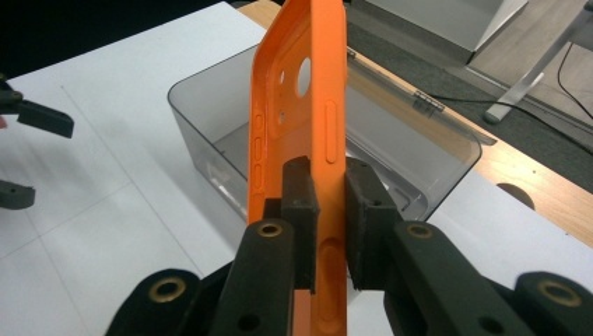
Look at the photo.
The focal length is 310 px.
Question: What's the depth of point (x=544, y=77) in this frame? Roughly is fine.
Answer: 1.59 m

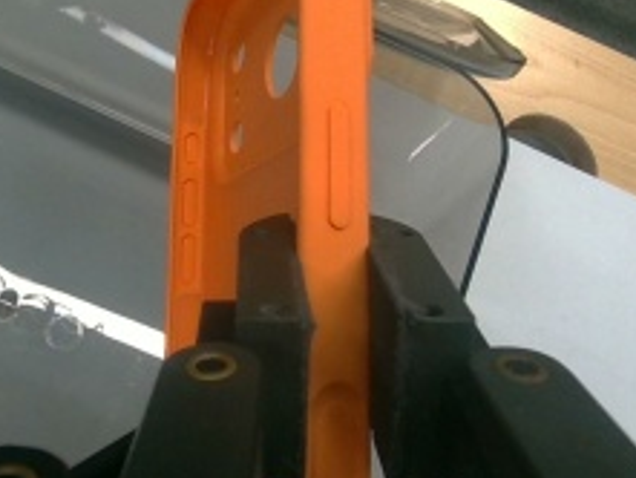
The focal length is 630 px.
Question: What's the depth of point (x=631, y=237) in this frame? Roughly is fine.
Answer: 0.28 m

